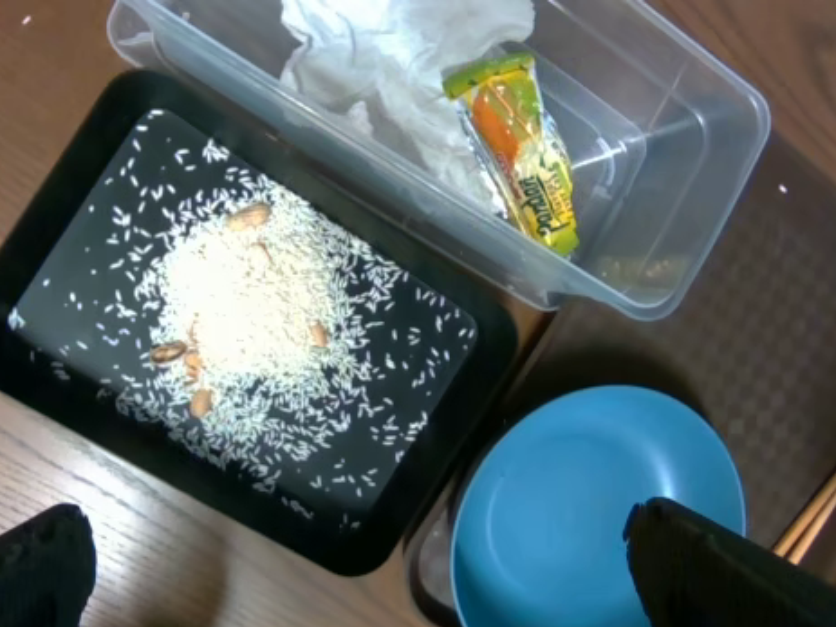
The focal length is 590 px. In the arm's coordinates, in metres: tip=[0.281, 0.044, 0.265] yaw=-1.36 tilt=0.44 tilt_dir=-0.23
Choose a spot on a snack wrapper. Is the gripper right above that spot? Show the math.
Snack wrapper: pixel (493, 91)
Spot straight below the gripper: (266, 356)
Gap right in the image ≈ 0.124 m
Gap up in the image ≈ 0.153 m
Image right, in the arm's axes = (cos(yaw), sin(yaw)) = (cos(-1.36), sin(-1.36)) = (0.209, -0.978)
Image up, in the arm's axes = (-sin(yaw), cos(yaw)) = (0.978, 0.209)
Move = gap right × image right + gap up × image up = 0.124 × (0.209, -0.978) + 0.153 × (0.978, 0.209) = (0.176, -0.089) m
Goal = tip + move = (0.281, 0.044) + (0.176, -0.089) = (0.457, -0.045) m
Distance to move = √(0.176² + (-0.089)²) = 0.197 m
Lined up (within 0.02 m)? 0.197 ≥ 0.02, so no
